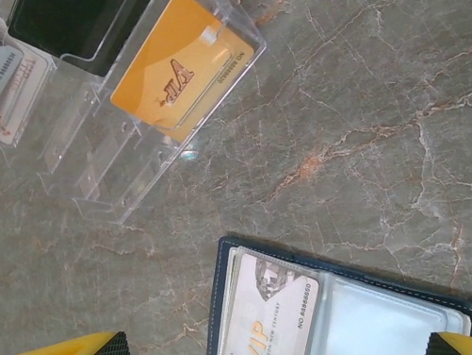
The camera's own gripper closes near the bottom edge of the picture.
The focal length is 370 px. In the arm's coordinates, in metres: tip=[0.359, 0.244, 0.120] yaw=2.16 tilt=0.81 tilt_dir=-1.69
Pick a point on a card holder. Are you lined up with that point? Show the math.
Card holder: pixel (384, 346)
Where the gripper would land if it went straight down: (403, 294)
Gap right in the image ≈ -0.009 m
Gap up in the image ≈ -0.025 m
Image right, in the arm's axes = (cos(yaw), sin(yaw)) = (cos(2.16), sin(2.16)) = (-0.556, 0.831)
Image up, in the arm's axes = (-sin(yaw), cos(yaw)) = (-0.831, -0.556)
Move = gap right · image right + gap up · image up = -0.009 · (-0.556, 0.831) + (-0.025) · (-0.831, -0.556) = (0.026, 0.006) m
New position = tip + move = (0.359, 0.244) + (0.026, 0.006) = (0.385, 0.250) m
Length of the move = √(0.026² + 0.006²) = 0.027 m
Lined up (within 0.02 m)? 0.027 ≥ 0.02, so no
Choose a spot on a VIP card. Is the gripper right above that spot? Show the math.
VIP card: pixel (267, 346)
Where the gripper would land if it went straight down: (403, 294)
Gap right in the image ≈ -0.078 m
Gap up in the image ≈ -0.038 m
Image right, in the arm's axes = (cos(yaw), sin(yaw)) = (cos(2.16), sin(2.16)) = (-0.556, 0.831)
Image up, in the arm's axes = (-sin(yaw), cos(yaw)) = (-0.831, -0.556)
Move = gap right · image right + gap up · image up = -0.078 · (-0.556, 0.831) + (-0.038) · (-0.831, -0.556) = (0.075, -0.044) m
New position = tip + move = (0.359, 0.244) + (0.075, -0.044) = (0.434, 0.200) m
Length of the move = √(0.075² + (-0.044)²) = 0.087 m
Lined up (within 0.02 m)? 0.087 ≥ 0.02, so no
